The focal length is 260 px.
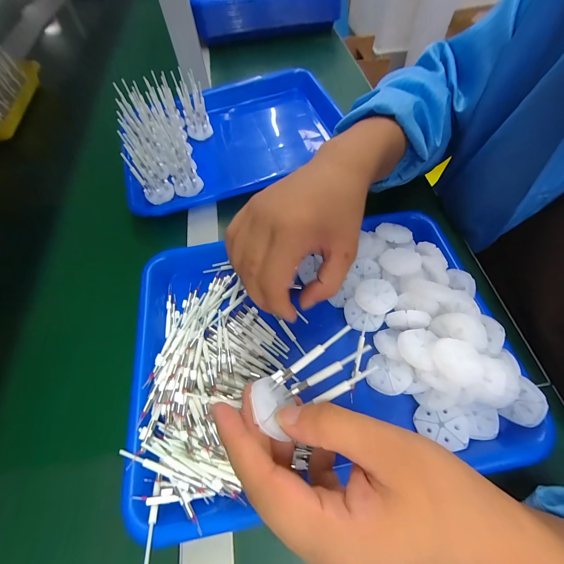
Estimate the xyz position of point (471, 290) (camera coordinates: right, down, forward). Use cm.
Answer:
(18.1, 0.8, 25.2)

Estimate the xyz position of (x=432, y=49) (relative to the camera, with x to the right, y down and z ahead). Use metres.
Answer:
(0.163, -0.251, 0.285)

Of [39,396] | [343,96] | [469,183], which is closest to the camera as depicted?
[469,183]

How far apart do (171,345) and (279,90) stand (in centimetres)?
47.0

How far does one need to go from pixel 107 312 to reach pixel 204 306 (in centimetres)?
67.6

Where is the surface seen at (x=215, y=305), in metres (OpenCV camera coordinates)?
(-0.071, 0.025, 0.281)

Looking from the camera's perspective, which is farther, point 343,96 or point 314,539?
point 343,96

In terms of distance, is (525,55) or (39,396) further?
(39,396)

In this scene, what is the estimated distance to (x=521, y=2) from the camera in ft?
0.722

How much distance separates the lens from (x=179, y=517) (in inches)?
7.37

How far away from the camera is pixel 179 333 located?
0.259 metres

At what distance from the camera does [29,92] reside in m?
0.495

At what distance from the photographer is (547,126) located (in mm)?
208

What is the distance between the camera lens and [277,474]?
0.127 meters

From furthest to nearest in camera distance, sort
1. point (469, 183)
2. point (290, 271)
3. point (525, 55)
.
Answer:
point (469, 183)
point (525, 55)
point (290, 271)

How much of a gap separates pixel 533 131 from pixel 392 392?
246 millimetres

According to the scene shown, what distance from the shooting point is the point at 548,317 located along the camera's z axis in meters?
0.231

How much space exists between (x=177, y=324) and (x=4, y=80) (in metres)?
0.579

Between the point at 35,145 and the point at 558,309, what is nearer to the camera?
the point at 558,309

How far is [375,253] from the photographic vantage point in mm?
289

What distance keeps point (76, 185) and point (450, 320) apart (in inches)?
33.49

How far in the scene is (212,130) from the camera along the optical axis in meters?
0.421

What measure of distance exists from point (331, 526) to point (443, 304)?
0.199 m
